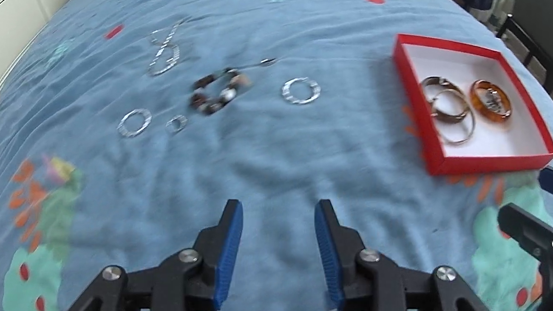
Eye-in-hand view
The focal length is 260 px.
<question>For someone standing in front of the camera and facing it, is the red box at <439, 56> to their left or right?
A) left
B) right</question>
<answer>A</answer>
<question>Which side edge, right or left, could the red box at <439, 56> reach with the shorter sideways trip?
A) left
B) right</question>
<answer>B</answer>
